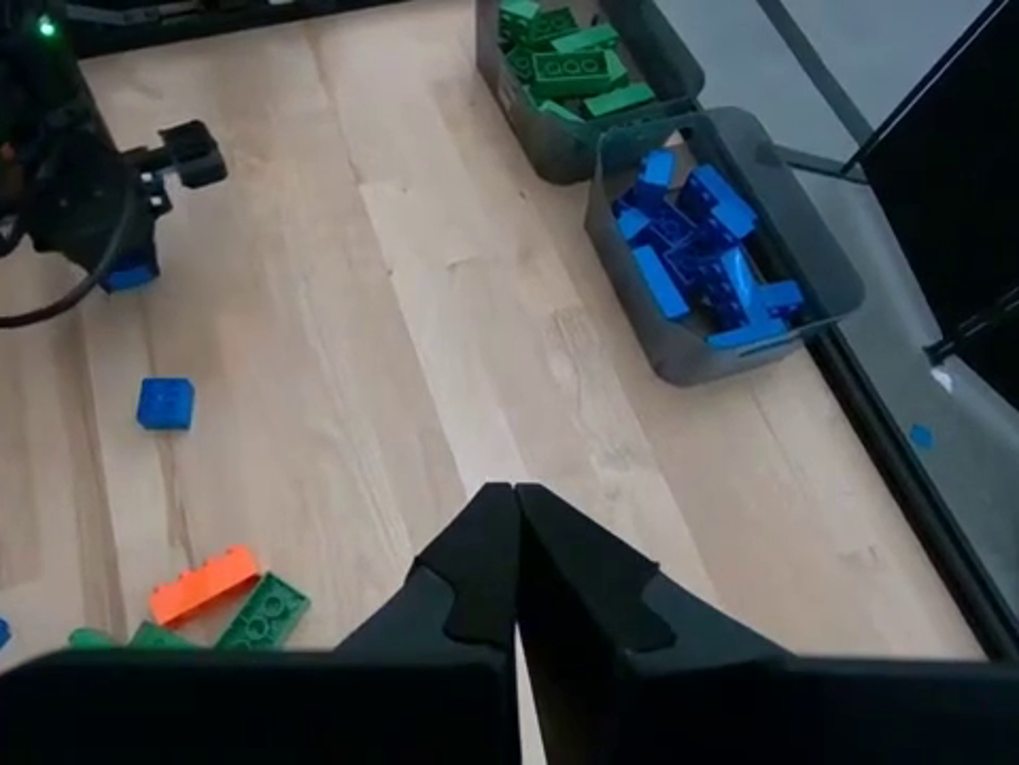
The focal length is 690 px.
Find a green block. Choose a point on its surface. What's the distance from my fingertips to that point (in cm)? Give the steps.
Where the fingertips would meet: pixel (520, 505), depth ~ 10.9 cm
Green block: pixel (260, 630), depth ~ 42.1 cm
Forward = object depth - fingertip depth = 42.1 - 10.9 = 31.2 cm
Right of the fingertips ~ -13.0 cm
Down from the fingertips ~ 13.0 cm
Distance = sqrt(forward**2 + right**2 + down**2) = sqrt(31.2**2 + (-13.0)**2 + 13.0**2) = 36.2 cm
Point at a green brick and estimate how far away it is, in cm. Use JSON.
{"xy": [631, 96], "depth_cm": 60.0}
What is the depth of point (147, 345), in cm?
51.6
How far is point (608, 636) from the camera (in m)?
0.06
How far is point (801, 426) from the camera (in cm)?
52.2
